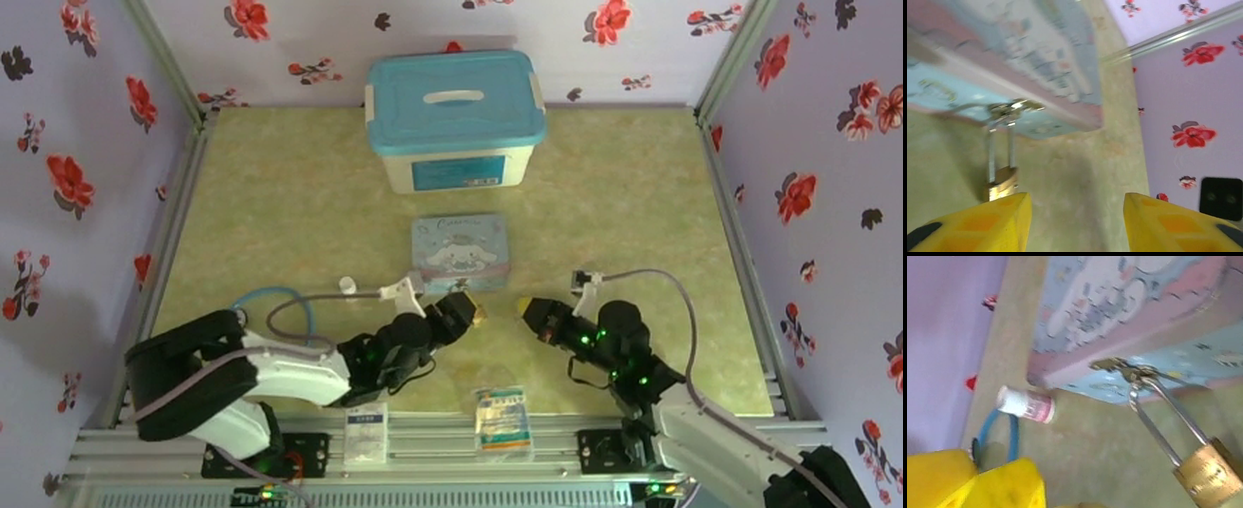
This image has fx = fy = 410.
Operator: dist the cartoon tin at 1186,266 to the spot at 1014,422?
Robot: I'd say 369 mm.
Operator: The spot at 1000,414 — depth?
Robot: The spot at 1000,414 sits about 566 mm away.
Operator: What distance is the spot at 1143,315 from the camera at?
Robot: About 172 mm.
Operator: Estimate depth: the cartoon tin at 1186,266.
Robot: 153 mm from the camera.
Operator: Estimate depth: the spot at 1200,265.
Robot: 146 mm.
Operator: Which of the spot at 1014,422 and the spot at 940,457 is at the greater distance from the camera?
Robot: Probably the spot at 1014,422.
